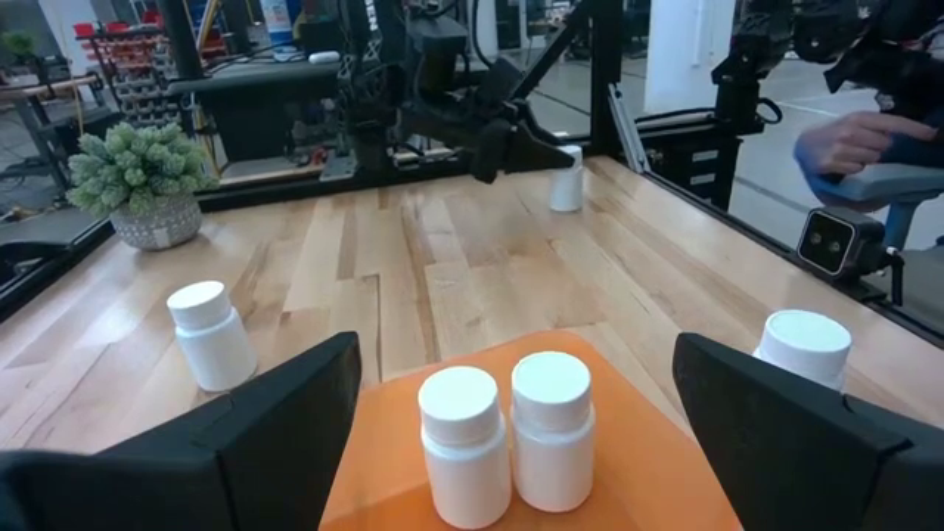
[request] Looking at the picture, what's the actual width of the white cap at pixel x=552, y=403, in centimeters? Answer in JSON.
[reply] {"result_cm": 3.3}
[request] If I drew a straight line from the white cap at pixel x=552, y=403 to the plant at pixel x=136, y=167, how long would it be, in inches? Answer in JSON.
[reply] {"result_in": 21.3}
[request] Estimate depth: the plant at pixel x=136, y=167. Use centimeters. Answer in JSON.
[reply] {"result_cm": 52.1}
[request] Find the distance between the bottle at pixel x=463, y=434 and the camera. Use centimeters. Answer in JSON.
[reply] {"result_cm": 21.2}
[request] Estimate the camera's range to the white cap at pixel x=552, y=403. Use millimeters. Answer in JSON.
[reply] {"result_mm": 207}
